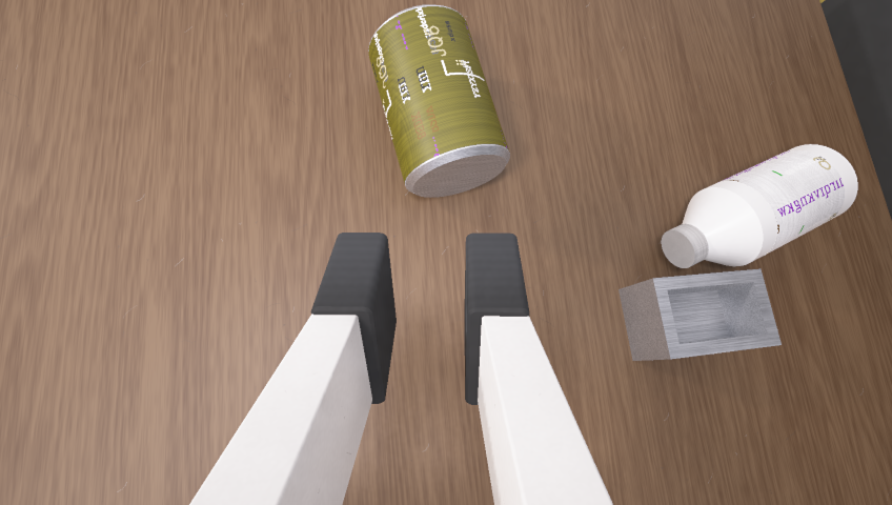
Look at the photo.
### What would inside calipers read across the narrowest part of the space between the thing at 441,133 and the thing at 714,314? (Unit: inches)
4.9

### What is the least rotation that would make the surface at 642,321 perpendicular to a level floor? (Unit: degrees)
0

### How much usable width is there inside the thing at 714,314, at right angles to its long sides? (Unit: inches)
1.4

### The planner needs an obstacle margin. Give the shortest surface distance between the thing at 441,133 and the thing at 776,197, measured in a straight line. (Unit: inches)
5.1

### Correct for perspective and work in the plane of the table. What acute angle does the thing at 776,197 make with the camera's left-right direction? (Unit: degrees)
25

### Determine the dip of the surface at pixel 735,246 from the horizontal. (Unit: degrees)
52

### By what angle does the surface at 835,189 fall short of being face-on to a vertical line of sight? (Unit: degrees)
19

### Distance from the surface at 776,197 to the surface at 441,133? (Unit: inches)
9.5

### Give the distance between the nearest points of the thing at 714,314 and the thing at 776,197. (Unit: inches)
0.2

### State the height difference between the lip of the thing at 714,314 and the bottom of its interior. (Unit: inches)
1.4

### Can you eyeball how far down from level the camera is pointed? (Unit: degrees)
72

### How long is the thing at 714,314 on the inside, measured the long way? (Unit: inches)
2.7

